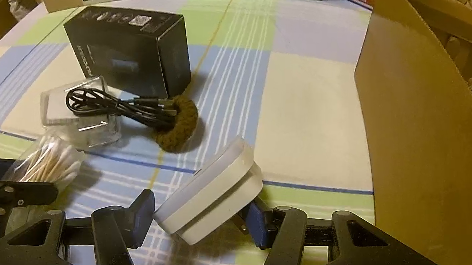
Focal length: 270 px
From the image, the width of the white charger seen at (228, 182) is estimated at 2.7 centimeters.
